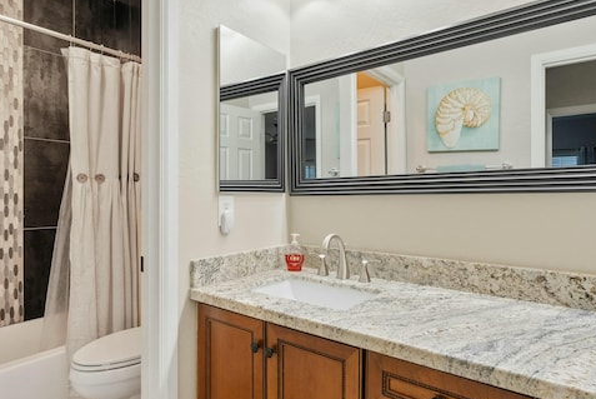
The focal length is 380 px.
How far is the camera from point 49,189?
251cm

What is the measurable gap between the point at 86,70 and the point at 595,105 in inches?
94.3

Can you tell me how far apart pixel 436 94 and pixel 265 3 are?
0.93 meters

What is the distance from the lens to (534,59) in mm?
1254

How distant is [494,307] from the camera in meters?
1.20

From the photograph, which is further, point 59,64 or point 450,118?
point 59,64

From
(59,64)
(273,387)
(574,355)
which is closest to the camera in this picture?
(574,355)

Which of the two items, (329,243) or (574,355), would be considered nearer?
(574,355)

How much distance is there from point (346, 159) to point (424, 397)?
41.8 inches

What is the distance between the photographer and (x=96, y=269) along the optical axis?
224cm

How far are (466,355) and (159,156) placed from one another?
113 cm

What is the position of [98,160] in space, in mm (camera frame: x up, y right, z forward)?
(226, -1152, 2241)

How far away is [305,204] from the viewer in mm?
1890

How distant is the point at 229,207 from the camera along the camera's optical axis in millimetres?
1605

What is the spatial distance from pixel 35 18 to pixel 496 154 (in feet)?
9.07

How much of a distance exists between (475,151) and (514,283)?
477 millimetres

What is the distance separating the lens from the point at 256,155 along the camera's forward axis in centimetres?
176

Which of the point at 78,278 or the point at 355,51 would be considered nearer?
the point at 355,51

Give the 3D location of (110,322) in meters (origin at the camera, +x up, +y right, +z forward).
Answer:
(-0.73, -1.11, 2.31)

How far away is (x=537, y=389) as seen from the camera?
73 cm

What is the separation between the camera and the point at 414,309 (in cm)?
119

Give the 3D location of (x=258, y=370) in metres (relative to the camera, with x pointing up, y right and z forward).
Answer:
(-0.56, -0.13, 1.26)

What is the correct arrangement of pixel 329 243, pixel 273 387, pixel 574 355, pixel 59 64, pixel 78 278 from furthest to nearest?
pixel 59 64 → pixel 78 278 → pixel 329 243 → pixel 273 387 → pixel 574 355
